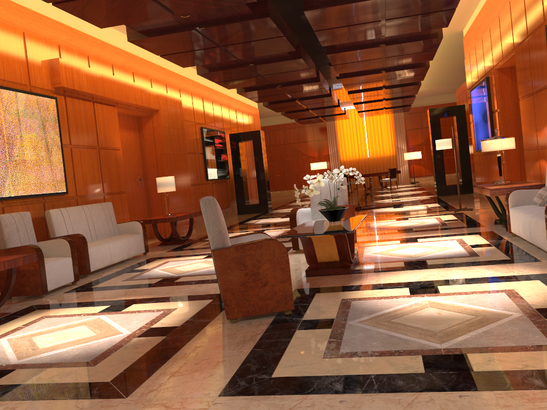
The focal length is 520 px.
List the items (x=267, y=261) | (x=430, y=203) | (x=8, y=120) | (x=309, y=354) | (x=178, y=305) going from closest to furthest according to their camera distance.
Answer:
(x=309, y=354) < (x=267, y=261) < (x=178, y=305) < (x=8, y=120) < (x=430, y=203)

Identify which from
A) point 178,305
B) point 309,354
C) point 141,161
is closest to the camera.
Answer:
point 309,354

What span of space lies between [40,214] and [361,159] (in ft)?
68.1

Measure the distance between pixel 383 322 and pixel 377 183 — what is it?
23.2m

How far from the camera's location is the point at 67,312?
16.3 ft

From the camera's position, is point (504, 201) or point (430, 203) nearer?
point (504, 201)

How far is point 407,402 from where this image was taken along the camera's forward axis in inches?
92.4

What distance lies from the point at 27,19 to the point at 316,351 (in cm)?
665

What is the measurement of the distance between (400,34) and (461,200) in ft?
16.4

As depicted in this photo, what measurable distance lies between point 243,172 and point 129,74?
6.24 meters

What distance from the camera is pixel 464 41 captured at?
1251 cm

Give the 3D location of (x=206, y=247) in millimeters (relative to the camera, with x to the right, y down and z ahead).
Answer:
(-1125, 713, 8727)

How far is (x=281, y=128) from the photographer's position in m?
27.2

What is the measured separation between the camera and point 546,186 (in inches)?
241

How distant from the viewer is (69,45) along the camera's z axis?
8293 millimetres

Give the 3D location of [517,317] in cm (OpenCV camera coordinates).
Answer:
(158, 72, 334)

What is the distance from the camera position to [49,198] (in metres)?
7.47

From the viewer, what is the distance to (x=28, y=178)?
6.99 metres

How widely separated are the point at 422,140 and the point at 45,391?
24682 millimetres

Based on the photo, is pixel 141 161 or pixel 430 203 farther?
pixel 430 203

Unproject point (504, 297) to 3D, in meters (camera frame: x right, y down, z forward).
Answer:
(1.71, 0.68, 3.83)

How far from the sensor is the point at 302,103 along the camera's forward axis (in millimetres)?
16518
